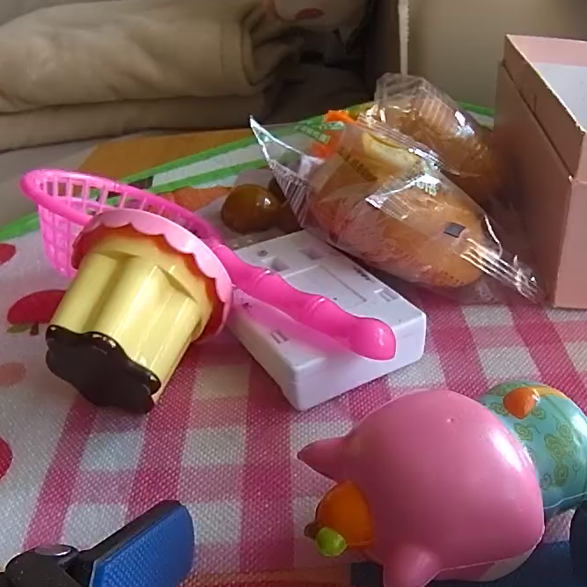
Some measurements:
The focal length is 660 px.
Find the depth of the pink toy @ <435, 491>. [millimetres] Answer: Maybe 124 millimetres.
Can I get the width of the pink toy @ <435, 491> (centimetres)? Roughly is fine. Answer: Around 5 centimetres across.
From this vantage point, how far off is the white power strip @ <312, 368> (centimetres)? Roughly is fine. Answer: 19 centimetres from the camera.
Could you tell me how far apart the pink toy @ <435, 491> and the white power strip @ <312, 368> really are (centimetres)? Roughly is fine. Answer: Somewhere around 7 centimetres.
